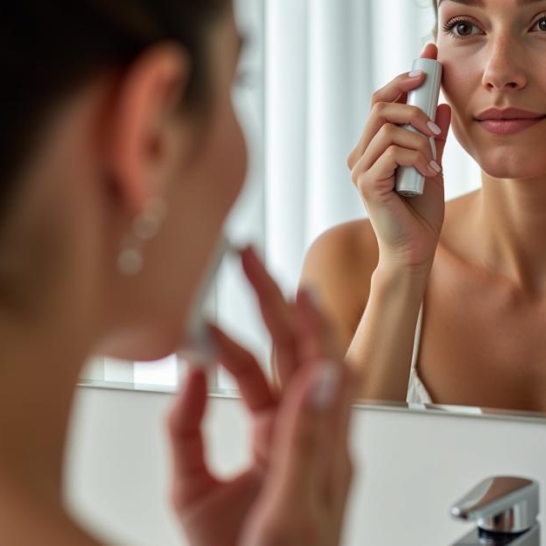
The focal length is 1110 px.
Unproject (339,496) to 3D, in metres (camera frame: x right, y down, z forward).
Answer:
(0.03, 0.10, 0.51)

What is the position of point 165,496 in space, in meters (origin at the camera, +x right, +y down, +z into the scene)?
(-0.10, 0.20, 1.04)

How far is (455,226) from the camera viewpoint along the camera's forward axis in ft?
3.07

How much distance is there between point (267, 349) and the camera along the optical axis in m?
1.04

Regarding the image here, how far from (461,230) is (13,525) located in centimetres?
60

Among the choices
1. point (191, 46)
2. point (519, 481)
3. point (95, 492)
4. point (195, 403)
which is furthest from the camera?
point (95, 492)

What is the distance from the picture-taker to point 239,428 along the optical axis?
3.34 feet

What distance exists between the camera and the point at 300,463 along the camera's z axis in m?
0.48

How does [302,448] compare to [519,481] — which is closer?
[302,448]

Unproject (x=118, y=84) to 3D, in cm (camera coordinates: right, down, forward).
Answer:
(-6, -7, 42)

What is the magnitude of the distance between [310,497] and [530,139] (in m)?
0.49

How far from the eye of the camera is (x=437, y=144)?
92cm

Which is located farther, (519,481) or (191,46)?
(519,481)

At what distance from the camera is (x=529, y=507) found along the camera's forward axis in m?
0.81

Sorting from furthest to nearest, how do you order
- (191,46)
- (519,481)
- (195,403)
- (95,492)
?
(95,492)
(519,481)
(195,403)
(191,46)

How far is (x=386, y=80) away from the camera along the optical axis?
0.97 meters

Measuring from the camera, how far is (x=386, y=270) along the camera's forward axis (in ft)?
3.14

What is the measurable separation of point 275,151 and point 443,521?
364 mm

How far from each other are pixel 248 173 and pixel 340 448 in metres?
0.13

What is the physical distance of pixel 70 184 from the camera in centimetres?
42

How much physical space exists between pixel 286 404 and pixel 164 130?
0.14 metres

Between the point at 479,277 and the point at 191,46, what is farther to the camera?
the point at 479,277

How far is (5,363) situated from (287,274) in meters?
0.61
